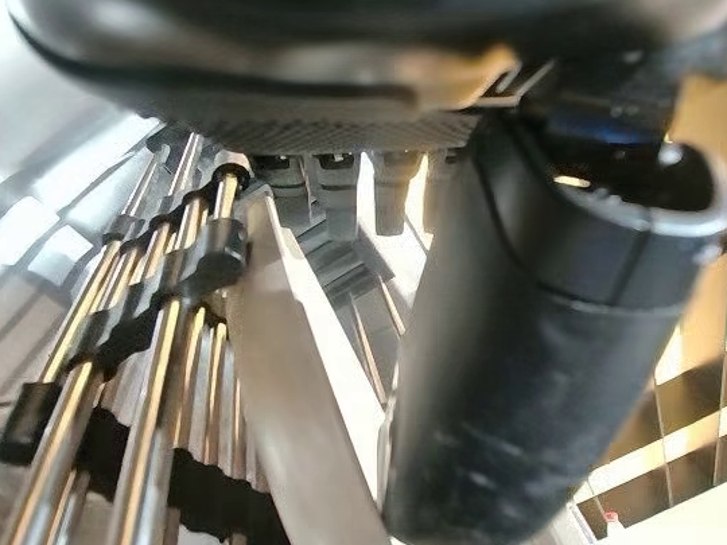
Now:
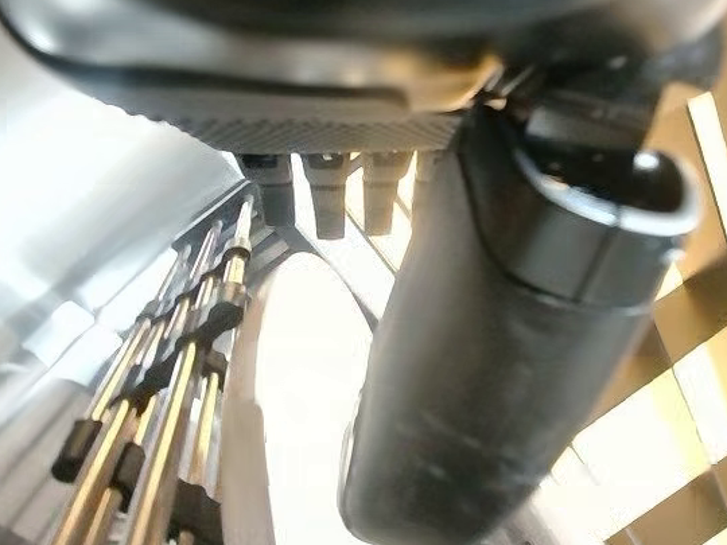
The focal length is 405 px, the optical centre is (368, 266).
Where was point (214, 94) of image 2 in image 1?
on the gripper
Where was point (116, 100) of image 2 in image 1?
on the gripper
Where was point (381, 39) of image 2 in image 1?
on the gripper
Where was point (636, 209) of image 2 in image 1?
on the gripper
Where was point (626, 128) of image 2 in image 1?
on the gripper
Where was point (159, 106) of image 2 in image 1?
on the gripper
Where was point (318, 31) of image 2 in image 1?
on the gripper
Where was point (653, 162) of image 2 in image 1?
on the gripper
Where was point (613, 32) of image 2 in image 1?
on the gripper
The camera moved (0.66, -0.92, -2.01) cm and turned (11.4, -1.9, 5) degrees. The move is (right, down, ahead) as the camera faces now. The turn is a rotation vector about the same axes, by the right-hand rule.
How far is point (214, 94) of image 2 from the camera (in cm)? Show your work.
Match in image 1: it moves with the camera, so can't triangulate
Depth ≈ 5.7 cm
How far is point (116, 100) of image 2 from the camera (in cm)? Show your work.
Match in image 1: it moves with the camera, so can't triangulate
Depth ≈ 6.1 cm
